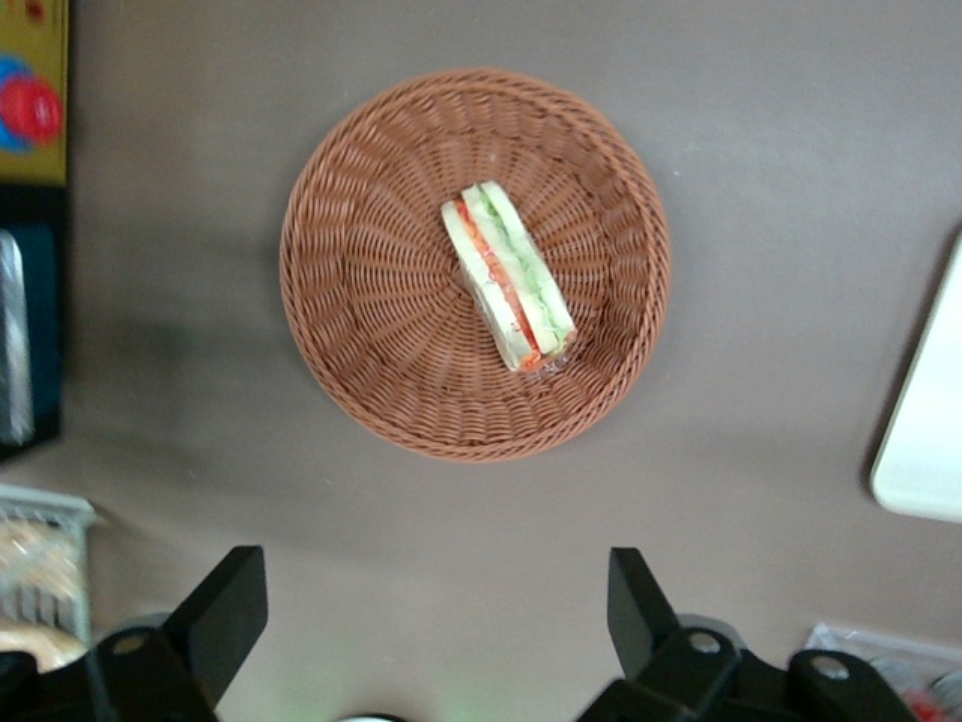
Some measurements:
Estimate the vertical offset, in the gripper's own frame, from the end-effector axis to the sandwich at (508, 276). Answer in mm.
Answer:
The TCP, moving up or down in the gripper's frame to center on the sandwich at (508, 276), needs to go 75 millimetres up.
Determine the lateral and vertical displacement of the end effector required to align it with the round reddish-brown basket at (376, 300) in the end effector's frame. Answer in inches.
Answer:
It's 3.0 inches to the left and 2.2 inches up.
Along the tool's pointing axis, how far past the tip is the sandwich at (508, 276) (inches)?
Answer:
Around 9.8 inches forward.
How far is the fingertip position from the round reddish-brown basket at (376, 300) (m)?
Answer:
Looks like 0.350 metres.
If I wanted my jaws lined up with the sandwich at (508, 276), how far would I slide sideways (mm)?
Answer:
Around 30 millimetres to the right.
